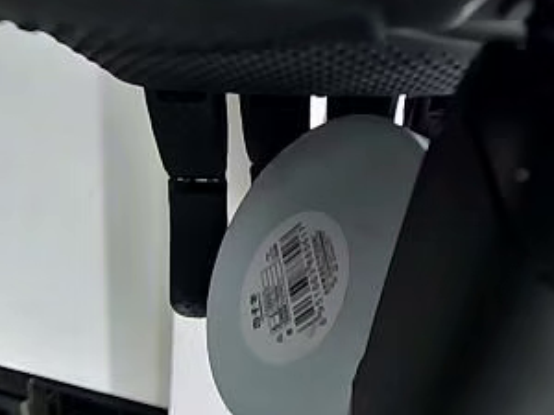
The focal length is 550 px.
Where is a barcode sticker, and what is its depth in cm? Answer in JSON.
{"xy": [298, 277], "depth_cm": 10.5}
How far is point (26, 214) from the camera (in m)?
0.276
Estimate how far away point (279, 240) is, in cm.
11.3
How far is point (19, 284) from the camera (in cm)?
29.6
